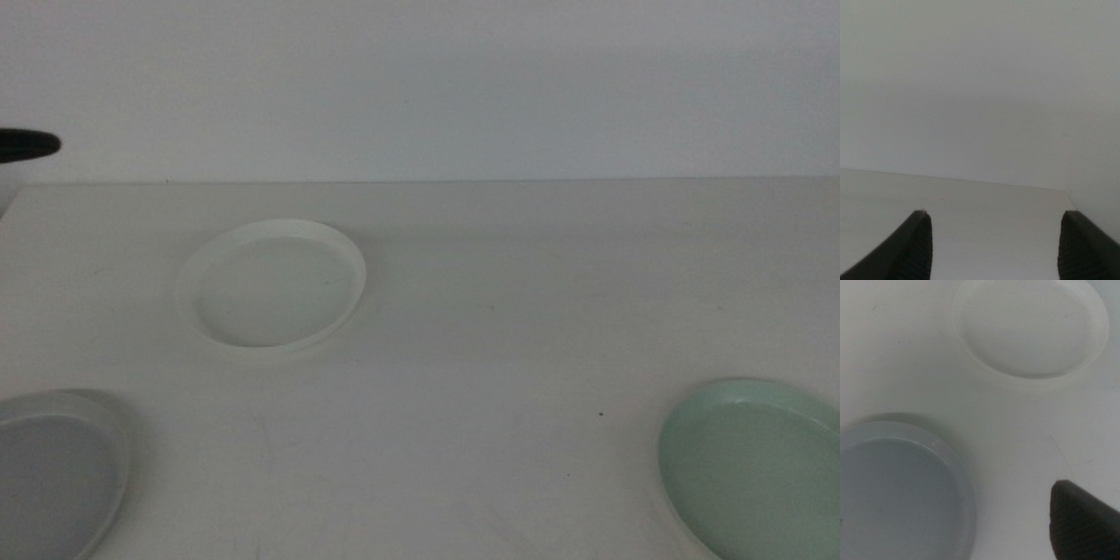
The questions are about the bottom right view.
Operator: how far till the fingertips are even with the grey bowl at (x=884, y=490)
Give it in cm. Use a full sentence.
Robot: Depth-wise, along the approach, the grey bowl at (x=884, y=490) lies in front of the fingers by 20.4 centimeters.
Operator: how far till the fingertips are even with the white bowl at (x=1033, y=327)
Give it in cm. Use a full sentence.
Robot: Depth-wise, along the approach, the white bowl at (x=1033, y=327) lies in front of the fingers by 35.6 centimeters.
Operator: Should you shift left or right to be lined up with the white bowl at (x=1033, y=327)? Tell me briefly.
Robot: The white bowl at (x=1033, y=327) lies to the gripper's right.
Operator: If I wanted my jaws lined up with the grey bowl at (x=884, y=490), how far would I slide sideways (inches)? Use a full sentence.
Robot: The left/right displacement of the grey bowl at (x=884, y=490) relative to the tool tip is 2.2 inches left.
